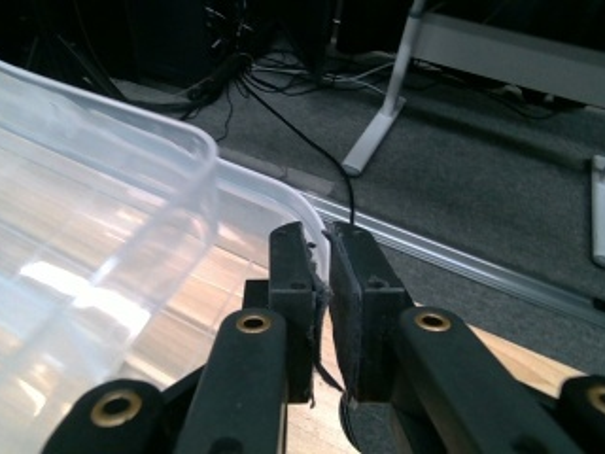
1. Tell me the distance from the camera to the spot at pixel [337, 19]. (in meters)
1.67 m
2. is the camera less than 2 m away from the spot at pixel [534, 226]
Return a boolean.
true
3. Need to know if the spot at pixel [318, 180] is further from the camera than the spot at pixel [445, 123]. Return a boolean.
false
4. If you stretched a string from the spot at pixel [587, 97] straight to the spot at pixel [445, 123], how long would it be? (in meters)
0.43 m
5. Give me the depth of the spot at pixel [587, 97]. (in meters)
1.26 m
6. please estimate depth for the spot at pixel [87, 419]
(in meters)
0.05 m
